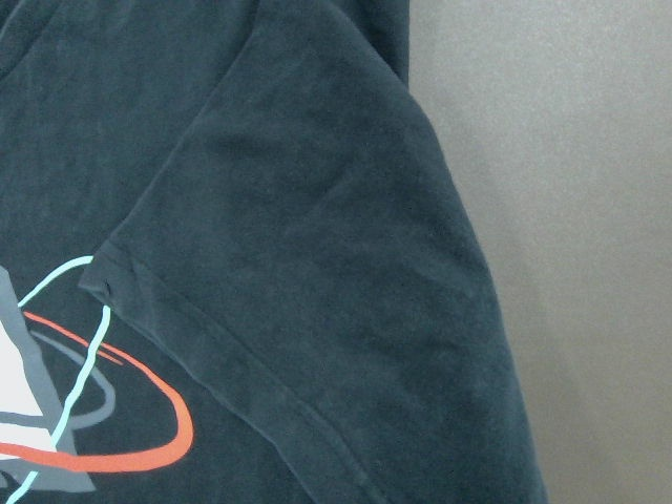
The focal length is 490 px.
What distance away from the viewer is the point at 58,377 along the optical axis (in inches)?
8.90

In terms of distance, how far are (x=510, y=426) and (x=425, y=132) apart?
104 mm

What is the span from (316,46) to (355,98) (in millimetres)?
28

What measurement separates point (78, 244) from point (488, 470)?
197 mm

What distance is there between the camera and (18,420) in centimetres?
23.1

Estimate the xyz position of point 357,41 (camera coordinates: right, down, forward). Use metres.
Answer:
(0.008, -0.079, 0.184)

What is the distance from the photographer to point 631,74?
173mm

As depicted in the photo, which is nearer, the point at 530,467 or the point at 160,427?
the point at 530,467

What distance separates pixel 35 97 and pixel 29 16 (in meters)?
0.039

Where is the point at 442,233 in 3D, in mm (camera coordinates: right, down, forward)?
(37, -6, 172)

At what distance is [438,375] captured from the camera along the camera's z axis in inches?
6.48

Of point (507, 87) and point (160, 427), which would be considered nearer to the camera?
point (507, 87)

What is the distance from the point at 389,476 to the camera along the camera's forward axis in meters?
0.162

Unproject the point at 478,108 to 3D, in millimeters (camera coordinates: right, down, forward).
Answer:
(54, -54, 185)

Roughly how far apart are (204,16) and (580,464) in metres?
0.233

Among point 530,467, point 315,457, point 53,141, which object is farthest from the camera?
point 53,141

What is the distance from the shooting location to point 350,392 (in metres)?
0.174

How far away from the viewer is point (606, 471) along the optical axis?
16.7 centimetres

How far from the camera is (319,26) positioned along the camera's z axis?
190 mm

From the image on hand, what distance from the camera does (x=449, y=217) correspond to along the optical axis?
0.172 metres

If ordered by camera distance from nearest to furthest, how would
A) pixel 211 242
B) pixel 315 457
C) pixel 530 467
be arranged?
pixel 530 467, pixel 315 457, pixel 211 242

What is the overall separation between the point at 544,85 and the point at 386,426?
136mm

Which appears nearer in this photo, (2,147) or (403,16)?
(403,16)
